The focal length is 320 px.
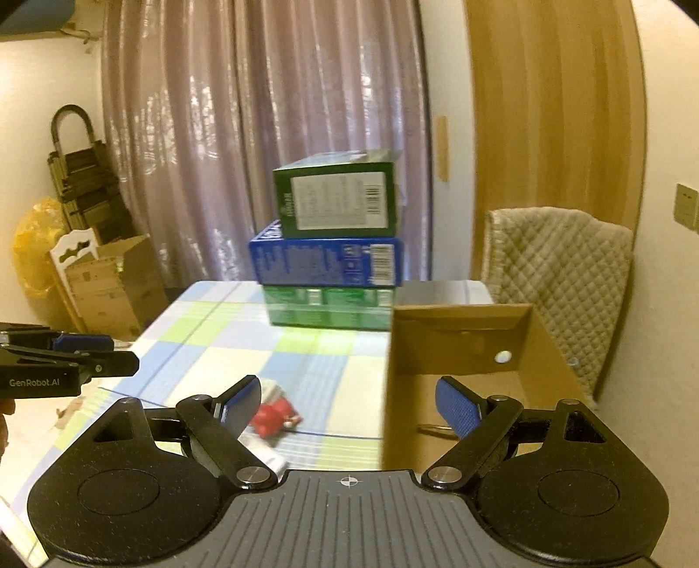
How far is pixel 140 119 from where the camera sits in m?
1.387

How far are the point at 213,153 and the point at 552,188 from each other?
153.4cm

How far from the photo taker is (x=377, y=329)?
627 millimetres

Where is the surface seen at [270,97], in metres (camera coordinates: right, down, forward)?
(-0.361, -0.963, 1.287)

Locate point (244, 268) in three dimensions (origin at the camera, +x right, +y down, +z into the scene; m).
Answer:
(-0.587, -0.193, 1.794)

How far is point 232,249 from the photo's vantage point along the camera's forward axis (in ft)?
5.728

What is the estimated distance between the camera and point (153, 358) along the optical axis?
596 millimetres

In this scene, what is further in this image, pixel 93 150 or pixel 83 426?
pixel 93 150

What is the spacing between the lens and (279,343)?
2.042 ft

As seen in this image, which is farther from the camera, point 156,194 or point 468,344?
point 156,194

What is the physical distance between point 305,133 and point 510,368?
1.373m

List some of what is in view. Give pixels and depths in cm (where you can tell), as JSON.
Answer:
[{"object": "folded stepladder", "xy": [83, 174], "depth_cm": 135.2}, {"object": "yellow bag", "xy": [37, 249]}, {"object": "quilted beige cover", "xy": [563, 279], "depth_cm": 65.6}, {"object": "bench", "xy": [209, 349], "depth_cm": 61.6}, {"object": "open cardboard box", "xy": [114, 279], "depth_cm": 107.3}, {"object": "wooden door", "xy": [550, 109], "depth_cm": 52.8}]

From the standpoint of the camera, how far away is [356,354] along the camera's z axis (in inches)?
22.65

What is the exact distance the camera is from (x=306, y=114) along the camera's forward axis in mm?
1346

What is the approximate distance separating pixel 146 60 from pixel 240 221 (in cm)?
117.4

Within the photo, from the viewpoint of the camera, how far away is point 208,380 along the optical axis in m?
0.539

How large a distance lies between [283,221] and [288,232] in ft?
0.072
